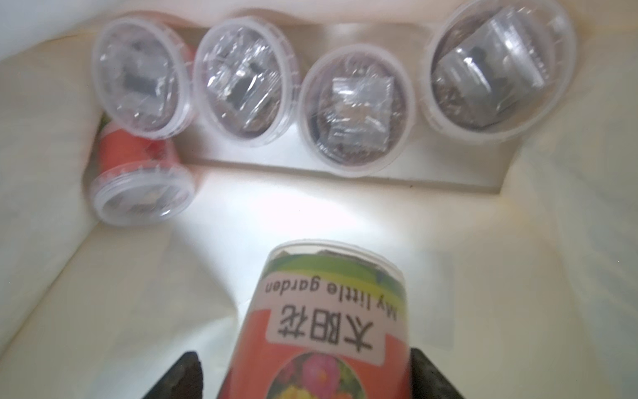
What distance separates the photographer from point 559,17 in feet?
0.448

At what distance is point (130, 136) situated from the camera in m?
0.185

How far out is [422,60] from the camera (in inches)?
6.12

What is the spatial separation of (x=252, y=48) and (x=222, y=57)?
0.020m

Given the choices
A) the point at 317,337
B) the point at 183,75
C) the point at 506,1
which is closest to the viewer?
the point at 317,337

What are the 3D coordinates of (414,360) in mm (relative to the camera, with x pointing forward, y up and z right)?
(88, -47, 29)

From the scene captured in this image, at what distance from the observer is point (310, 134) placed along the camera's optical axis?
171mm

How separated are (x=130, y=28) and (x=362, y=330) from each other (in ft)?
0.681

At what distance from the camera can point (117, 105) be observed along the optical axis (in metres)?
0.177

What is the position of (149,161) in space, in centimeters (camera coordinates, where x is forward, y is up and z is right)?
(18.9, 2.5, -12.0)

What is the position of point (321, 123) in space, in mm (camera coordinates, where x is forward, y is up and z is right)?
(170, 43, 1)

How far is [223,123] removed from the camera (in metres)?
0.175

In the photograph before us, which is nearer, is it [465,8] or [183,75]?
[465,8]

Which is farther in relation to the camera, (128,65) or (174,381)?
(128,65)

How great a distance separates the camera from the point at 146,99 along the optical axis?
17.8cm

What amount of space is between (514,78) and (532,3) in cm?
3.0

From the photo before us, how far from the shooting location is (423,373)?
0.265 feet

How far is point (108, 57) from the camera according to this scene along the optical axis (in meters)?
0.170

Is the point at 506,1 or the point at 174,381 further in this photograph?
the point at 506,1

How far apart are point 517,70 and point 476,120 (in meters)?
0.026

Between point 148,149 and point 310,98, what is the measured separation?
0.393 feet

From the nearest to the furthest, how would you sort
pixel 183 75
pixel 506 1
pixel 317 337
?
pixel 317 337
pixel 506 1
pixel 183 75

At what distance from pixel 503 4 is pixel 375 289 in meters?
0.143
